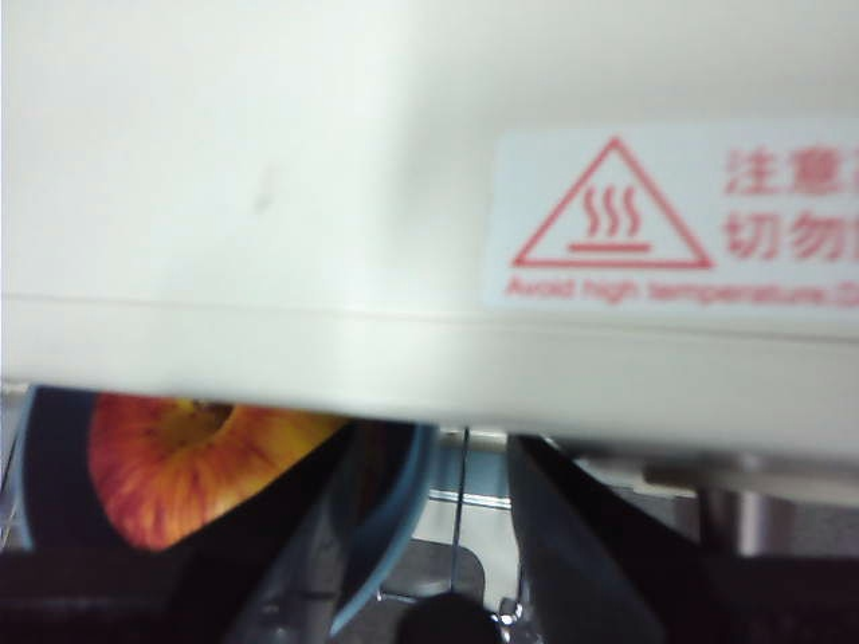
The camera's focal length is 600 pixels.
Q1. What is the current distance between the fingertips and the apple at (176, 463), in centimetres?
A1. 6.6 centimetres.

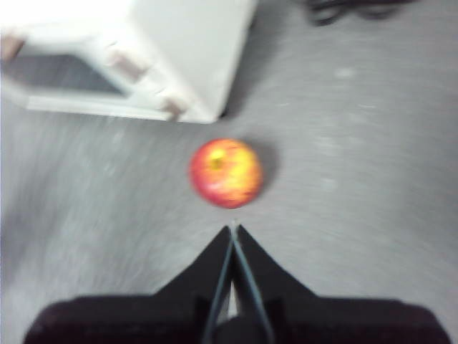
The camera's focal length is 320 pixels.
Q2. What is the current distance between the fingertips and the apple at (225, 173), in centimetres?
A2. 19.4 centimetres.

